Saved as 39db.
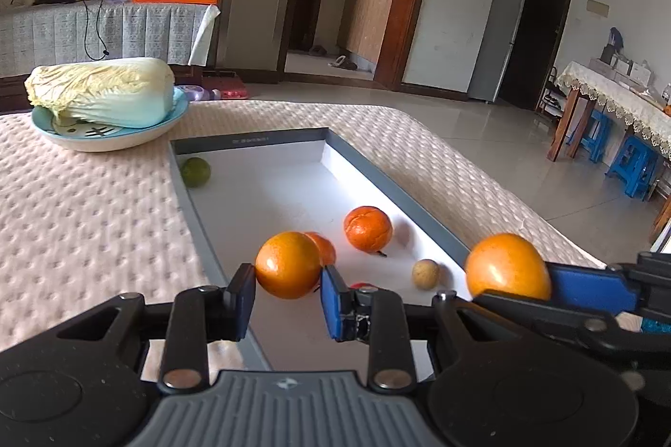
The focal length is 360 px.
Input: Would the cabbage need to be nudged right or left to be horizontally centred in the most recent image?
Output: right
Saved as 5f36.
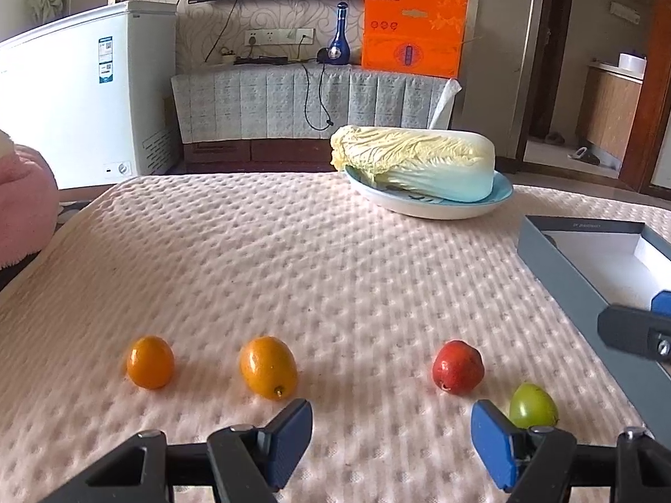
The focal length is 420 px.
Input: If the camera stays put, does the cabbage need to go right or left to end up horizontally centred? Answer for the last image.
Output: left
